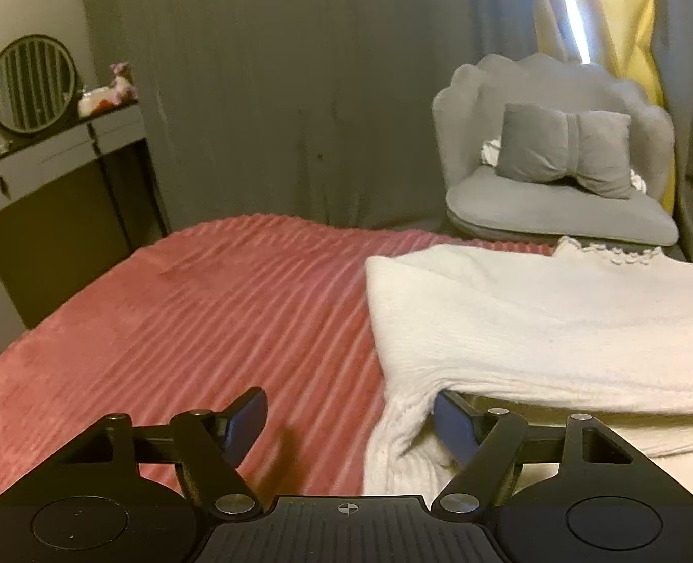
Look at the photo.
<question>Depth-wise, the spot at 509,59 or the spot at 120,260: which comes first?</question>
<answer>the spot at 509,59</answer>
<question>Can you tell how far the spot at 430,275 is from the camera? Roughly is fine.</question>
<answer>23 cm</answer>
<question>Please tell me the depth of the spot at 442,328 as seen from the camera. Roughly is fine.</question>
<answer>19 cm</answer>
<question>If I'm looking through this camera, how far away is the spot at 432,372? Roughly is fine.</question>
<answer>16 cm</answer>
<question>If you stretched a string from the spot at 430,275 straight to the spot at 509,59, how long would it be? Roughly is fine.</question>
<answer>82 cm</answer>
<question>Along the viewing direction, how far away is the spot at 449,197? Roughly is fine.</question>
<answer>66 cm</answer>
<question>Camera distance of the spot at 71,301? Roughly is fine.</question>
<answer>34 cm</answer>
